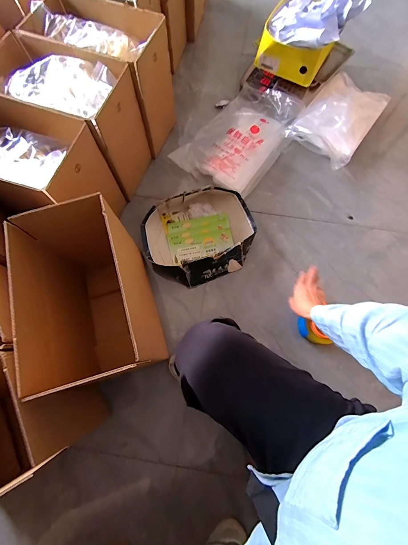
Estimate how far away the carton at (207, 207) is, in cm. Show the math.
Opposite edges: (145, 257), (251, 215)
Physical size: about 36.3 cm
Apparent size = sqrt((251 - 145)^2 + (257 - 215)^2) = 114 px
Focal length: about 260 px
Depth = focal length * physical size / apparent size = 260 * 36.3 / 114 = 82.8 cm
